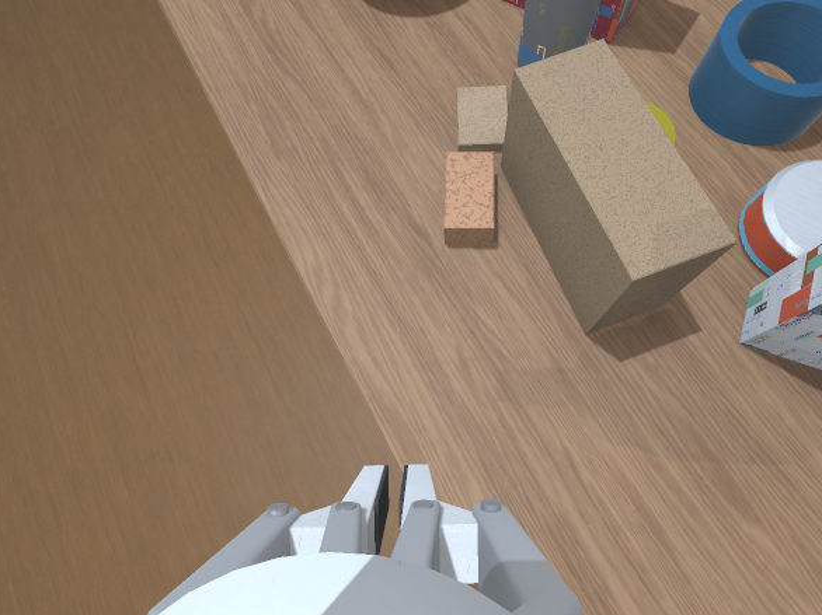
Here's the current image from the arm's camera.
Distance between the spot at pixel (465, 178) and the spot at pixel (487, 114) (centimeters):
7.4
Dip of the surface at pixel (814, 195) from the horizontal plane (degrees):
0
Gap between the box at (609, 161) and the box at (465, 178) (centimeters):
0.7
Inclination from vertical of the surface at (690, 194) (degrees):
90
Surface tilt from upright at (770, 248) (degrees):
0
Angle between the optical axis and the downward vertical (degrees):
22
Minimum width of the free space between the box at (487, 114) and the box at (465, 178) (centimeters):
1.8
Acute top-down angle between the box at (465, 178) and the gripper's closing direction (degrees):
87
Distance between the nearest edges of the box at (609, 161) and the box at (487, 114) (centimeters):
1.2
